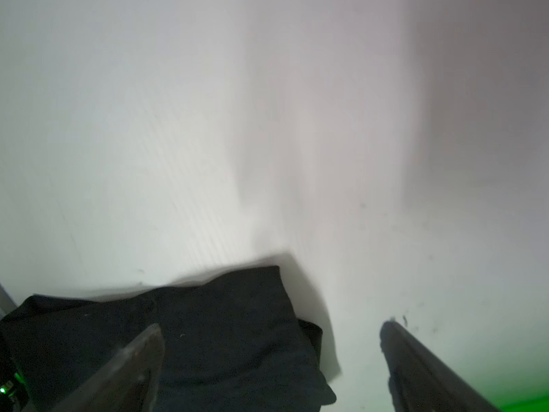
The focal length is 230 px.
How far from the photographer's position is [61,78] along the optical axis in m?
0.114

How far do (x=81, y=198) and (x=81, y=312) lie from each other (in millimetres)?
79

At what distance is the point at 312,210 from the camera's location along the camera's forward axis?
0.462ft

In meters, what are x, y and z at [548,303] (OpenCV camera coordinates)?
(0.193, 0.064, 0.163)

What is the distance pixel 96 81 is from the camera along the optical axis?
11.4cm

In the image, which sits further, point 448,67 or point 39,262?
point 39,262

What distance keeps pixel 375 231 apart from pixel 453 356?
0.129 meters

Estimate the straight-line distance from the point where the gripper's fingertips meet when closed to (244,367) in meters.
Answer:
0.104

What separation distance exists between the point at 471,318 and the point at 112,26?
27.5 cm

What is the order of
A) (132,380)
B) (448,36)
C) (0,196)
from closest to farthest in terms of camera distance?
(132,380) → (448,36) → (0,196)

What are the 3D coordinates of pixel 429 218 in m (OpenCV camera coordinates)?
(0.095, 0.007, 0.142)

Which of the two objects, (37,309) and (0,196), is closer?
(0,196)

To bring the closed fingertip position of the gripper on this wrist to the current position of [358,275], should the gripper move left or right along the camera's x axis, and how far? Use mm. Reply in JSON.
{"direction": "right", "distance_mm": 57}

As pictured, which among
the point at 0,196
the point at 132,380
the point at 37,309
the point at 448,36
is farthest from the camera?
the point at 37,309

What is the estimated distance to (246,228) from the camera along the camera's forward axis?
14.4cm

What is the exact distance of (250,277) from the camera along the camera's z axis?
0.499ft

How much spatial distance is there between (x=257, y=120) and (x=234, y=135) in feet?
0.048

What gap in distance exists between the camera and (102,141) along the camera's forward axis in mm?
124

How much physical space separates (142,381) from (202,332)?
0.088 m

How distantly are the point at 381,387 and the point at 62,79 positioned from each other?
0.295 metres

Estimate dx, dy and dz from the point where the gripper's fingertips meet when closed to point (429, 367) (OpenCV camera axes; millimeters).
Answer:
(47, -3, -25)

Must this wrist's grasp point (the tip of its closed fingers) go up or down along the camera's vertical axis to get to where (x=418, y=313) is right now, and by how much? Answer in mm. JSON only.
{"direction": "down", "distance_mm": 23}

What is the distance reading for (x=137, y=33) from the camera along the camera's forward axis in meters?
0.108

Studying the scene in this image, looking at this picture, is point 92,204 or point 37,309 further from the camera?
point 37,309

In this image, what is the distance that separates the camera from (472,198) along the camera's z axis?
0.137 m

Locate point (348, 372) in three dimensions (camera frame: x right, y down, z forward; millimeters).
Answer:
(61, 128, 192)

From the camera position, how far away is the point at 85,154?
0.127 m
